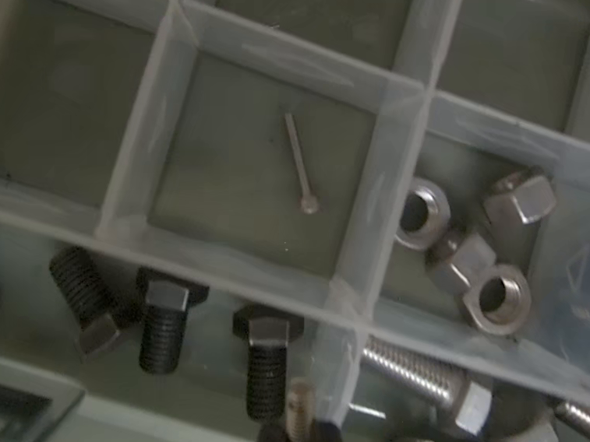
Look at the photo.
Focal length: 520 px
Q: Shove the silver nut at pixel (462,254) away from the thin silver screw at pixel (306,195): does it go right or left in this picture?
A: right
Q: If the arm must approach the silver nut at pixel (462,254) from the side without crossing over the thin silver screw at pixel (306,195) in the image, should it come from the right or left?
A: right
